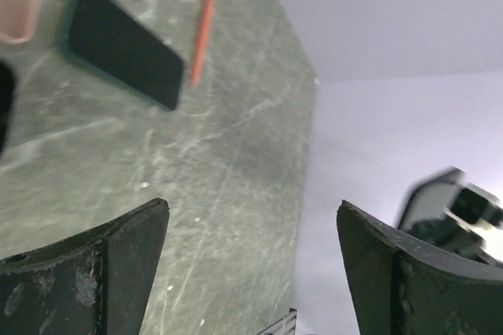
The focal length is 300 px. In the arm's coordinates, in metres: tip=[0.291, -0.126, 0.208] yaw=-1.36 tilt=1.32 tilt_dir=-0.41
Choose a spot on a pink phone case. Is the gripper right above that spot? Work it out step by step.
Pink phone case: at (0, 17)
Going straight down, the gripper lands at: (22, 191)
Offset right in the picture ≈ -0.022 m
Offset up in the picture ≈ 0.122 m
Picture right, in the arm's axes = (cos(yaw), sin(yaw)) = (cos(-1.36), sin(-1.36)) = (0.209, -0.978)
Picture up, in the arm's axes = (-sin(yaw), cos(yaw)) = (0.978, 0.209)
Move = offset right × picture right + offset up × picture up = -0.022 × (0.209, -0.978) + 0.122 × (0.978, 0.209) = (0.115, 0.047) m
Goal = tip + move = (0.291, -0.126) + (0.115, 0.047) = (0.406, -0.079) m
Length of the move = √(0.115² + 0.047²) = 0.124 m
Lined up (within 0.02 m)? 0.124 ≥ 0.02, so no
